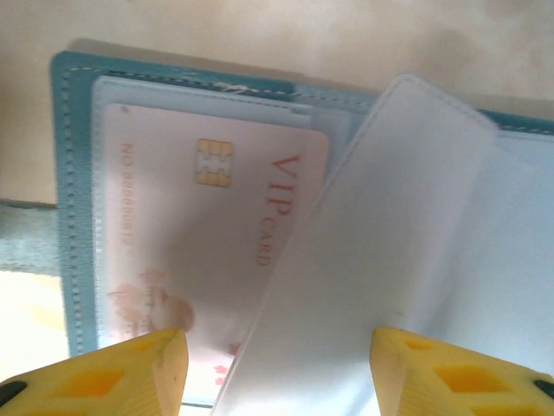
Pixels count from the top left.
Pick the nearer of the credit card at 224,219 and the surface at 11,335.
credit card at 224,219
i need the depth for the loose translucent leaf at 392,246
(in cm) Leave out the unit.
9.3
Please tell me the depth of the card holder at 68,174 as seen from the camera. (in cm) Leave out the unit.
9.0
